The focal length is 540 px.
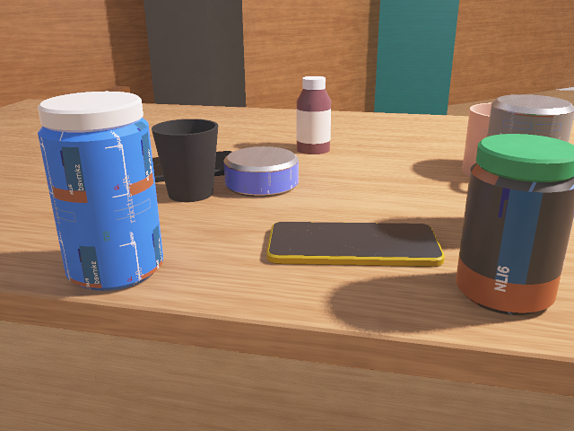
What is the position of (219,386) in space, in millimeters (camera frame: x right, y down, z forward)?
(-159, 401, 1276)

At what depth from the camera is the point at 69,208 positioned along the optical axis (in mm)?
388

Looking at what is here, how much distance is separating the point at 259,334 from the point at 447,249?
0.194 m

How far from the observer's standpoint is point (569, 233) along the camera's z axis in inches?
14.35

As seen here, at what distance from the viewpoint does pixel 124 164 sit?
0.384 m

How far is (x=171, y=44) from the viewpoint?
2.438 metres

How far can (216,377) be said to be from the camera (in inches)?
51.37

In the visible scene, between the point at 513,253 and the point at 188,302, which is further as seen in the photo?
the point at 188,302

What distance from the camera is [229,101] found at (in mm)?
2730

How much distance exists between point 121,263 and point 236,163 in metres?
0.218

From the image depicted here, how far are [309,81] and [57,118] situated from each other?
1.331 feet

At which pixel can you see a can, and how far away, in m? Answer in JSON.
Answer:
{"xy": [261, 171], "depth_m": 0.580}

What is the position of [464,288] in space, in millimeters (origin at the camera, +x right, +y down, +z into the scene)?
(130, 54, 398)

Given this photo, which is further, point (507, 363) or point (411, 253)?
point (411, 253)

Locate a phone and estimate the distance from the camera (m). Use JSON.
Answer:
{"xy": [354, 244], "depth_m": 0.470}

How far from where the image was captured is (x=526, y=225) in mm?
351

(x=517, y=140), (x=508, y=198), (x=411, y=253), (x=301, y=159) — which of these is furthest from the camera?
(x=301, y=159)

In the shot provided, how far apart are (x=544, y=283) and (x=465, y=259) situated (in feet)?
0.175

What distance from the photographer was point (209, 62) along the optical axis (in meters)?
2.433
